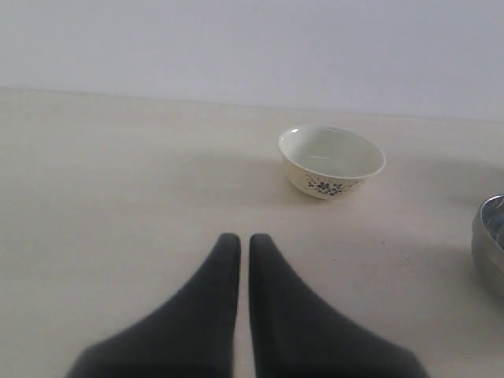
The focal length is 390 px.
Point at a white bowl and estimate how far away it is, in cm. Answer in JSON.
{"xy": [331, 161], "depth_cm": 51.8}
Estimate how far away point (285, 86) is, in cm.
67.9
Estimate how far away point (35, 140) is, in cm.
53.4
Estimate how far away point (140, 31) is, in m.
0.624
